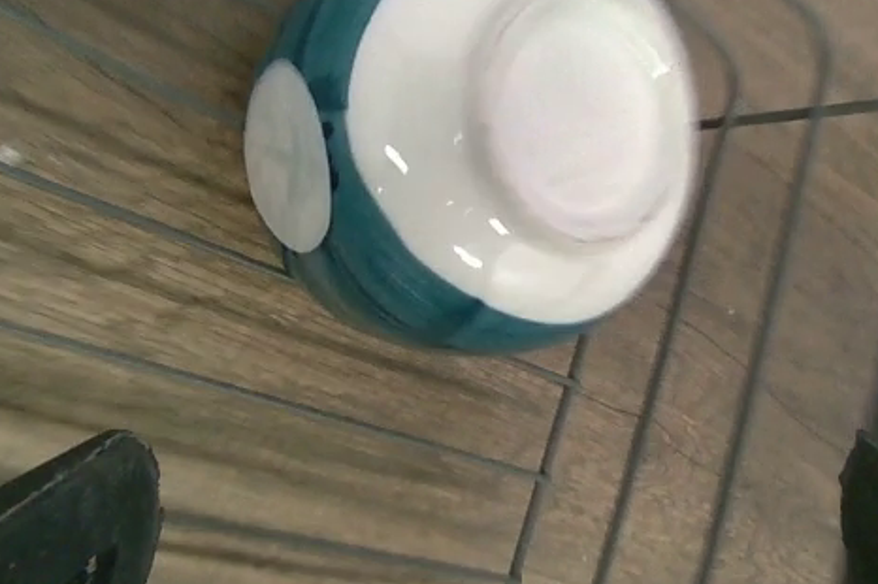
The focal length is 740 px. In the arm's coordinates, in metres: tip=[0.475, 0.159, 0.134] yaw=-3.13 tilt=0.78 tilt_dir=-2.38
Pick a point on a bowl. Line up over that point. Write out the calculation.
Bowl: pixel (473, 113)
Spot straight below the gripper: (229, 366)
Offset right in the picture ≈ 0.024 m
Offset up in the picture ≈ 0.057 m
Picture right, in the arm's axes = (cos(yaw), sin(yaw)) = (cos(-3.13), sin(-3.13)) = (-1.000, -0.012)
Picture up, in the arm's axes = (-sin(yaw), cos(yaw)) = (0.012, -1.000)
Move = offset right × picture right + offset up × picture up = 0.024 × (-1.000, -0.012) + 0.057 × (0.012, -1.000) = (-0.023, -0.057) m
Target = tip + move = (0.475, 0.159) + (-0.023, -0.057) = (0.452, 0.102) m
Distance to move = √((-0.023)² + (-0.057)²) = 0.061 m
Lined up before moving (within 0.02 m)? 0.061 ≥ 0.02, so no
